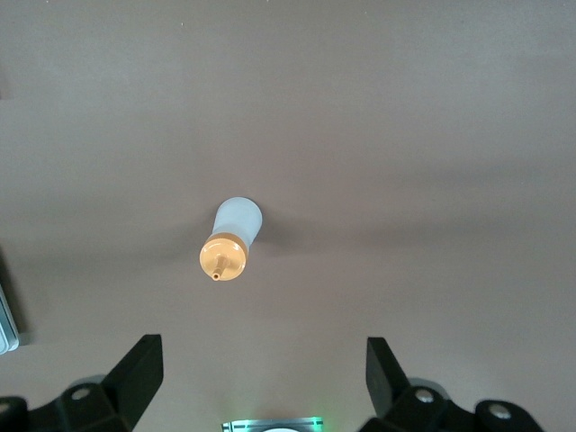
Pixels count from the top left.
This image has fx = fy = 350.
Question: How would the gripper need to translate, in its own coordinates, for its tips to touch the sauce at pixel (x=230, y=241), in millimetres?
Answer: Left 53 mm, up 7 mm, forward 228 mm

